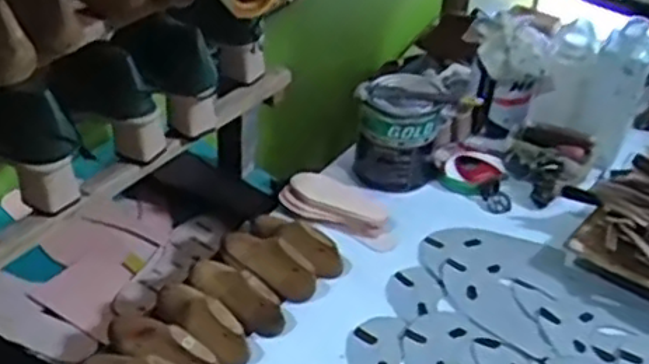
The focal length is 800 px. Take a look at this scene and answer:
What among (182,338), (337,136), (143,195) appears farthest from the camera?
(337,136)

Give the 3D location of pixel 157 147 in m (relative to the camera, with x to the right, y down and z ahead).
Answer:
(-0.198, -0.040, 0.947)

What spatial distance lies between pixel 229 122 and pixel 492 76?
1.319 ft

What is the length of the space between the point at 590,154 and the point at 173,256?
0.619 meters

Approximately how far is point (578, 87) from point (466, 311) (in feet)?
1.337

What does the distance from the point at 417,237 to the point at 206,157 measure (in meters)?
0.452

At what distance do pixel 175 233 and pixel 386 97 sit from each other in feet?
1.308

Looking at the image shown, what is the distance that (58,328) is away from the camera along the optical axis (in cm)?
103.5

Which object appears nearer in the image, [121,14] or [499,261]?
[121,14]

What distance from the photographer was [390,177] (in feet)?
3.618

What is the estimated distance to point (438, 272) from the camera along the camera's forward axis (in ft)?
3.174

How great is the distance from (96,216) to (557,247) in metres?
0.675

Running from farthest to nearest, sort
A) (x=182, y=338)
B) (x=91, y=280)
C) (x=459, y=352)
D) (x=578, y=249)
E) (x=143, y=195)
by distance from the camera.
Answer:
1. (x=143, y=195)
2. (x=91, y=280)
3. (x=578, y=249)
4. (x=459, y=352)
5. (x=182, y=338)

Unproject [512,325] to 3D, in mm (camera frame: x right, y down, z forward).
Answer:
(215, 165, 903)

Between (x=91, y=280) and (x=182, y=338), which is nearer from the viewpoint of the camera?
(x=182, y=338)

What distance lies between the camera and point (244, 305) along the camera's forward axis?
863 mm

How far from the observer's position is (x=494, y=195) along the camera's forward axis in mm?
1107

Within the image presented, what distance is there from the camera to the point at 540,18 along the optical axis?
1.797 meters

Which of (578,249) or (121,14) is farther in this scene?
(578,249)

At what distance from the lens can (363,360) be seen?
85.1 centimetres

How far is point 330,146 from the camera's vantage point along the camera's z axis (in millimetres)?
1713

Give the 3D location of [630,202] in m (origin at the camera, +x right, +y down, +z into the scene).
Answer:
(0.381, 0.025, 0.985)

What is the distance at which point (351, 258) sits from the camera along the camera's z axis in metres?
0.975
